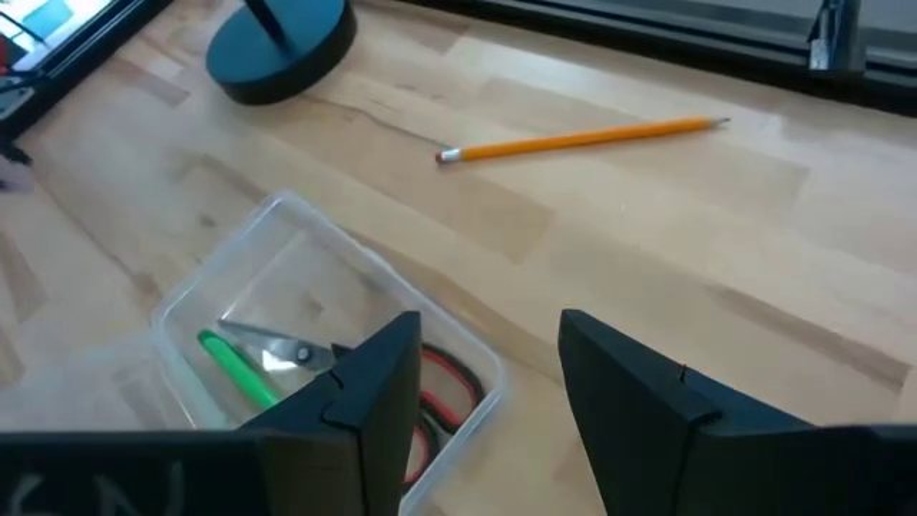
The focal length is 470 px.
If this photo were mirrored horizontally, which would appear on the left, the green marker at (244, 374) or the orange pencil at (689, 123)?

the orange pencil

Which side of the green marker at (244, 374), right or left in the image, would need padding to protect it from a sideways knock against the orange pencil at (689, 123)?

right

